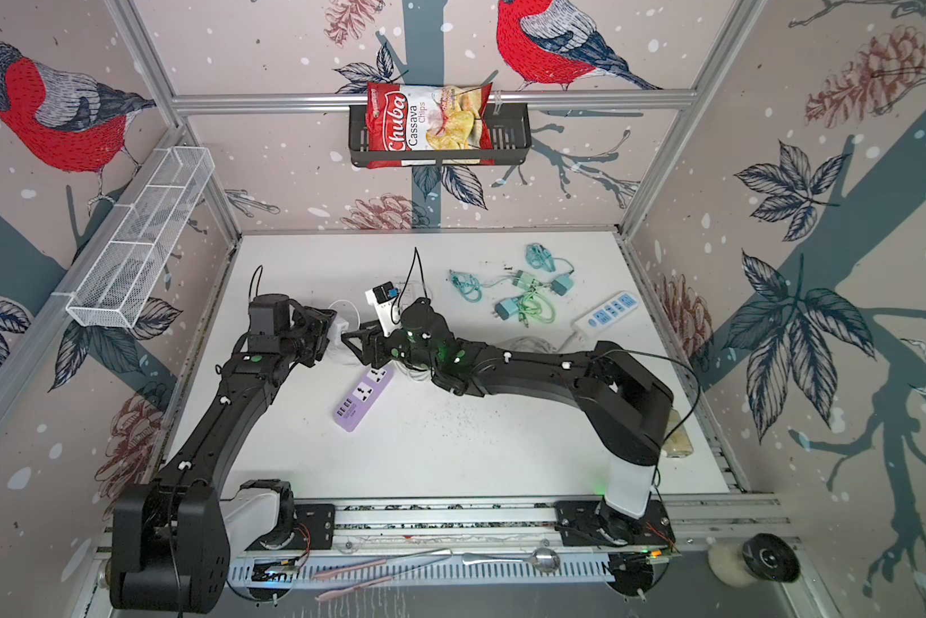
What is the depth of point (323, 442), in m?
0.851
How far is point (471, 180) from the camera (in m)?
1.180
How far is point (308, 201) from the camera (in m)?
1.221
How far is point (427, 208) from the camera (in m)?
1.252
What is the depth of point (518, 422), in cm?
87.3
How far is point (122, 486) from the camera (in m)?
0.795
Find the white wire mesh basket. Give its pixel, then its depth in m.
(121, 280), 0.730 m
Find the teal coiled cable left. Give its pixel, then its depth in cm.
(467, 284), 110.8 cm
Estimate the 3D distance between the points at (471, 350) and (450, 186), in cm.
64.8
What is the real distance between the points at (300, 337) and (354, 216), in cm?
59.8
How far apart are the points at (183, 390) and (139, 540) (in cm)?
64.4
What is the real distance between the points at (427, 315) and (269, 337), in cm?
25.1
